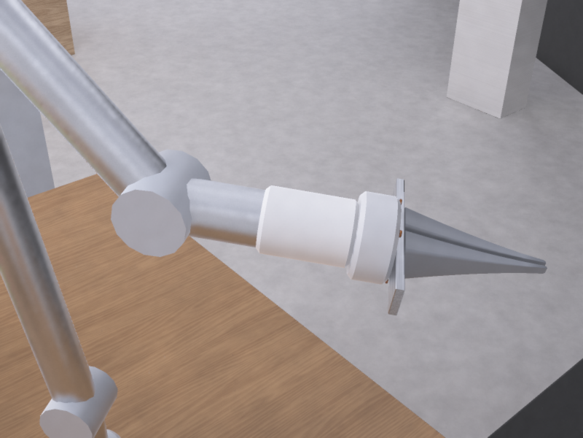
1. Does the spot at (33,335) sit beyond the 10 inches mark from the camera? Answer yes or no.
Yes.
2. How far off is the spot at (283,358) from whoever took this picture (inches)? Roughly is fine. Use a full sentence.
Measured from the camera, the spot at (283,358) is 36 inches away.
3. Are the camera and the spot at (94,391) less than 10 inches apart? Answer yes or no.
No.
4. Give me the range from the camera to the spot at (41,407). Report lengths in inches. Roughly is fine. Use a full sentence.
The camera is separated from the spot at (41,407) by 33 inches.
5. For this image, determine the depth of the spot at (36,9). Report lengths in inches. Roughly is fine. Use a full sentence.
The depth at the spot at (36,9) is 136 inches.
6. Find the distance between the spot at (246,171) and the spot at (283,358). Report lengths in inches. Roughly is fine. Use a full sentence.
The spot at (246,171) and the spot at (283,358) sit about 72 inches from each other.
